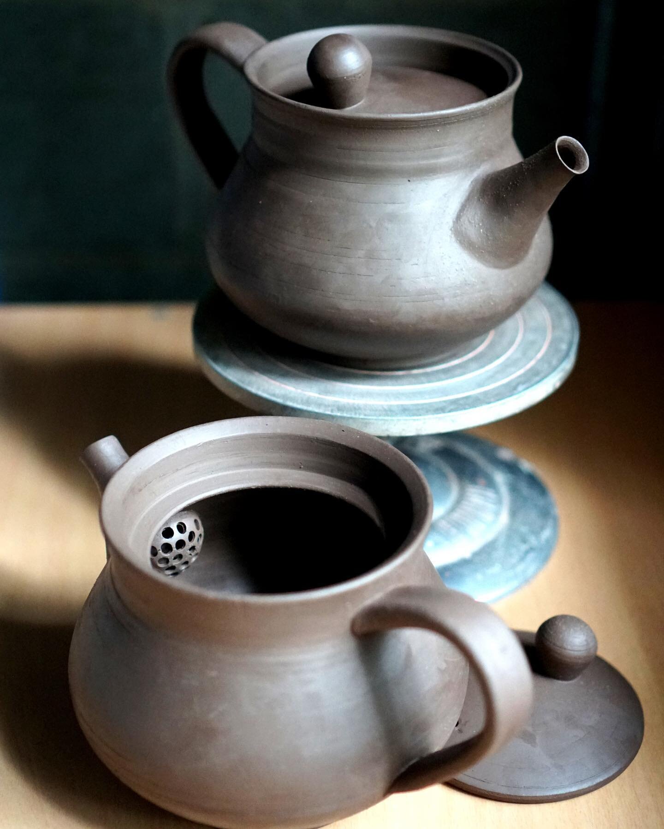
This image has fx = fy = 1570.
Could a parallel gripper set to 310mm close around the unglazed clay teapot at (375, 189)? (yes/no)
yes
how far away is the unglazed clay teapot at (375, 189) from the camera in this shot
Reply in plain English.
About 563mm.
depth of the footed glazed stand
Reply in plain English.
Depth: 576mm.
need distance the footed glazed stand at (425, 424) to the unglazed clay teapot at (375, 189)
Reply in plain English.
Straight line: 87mm.
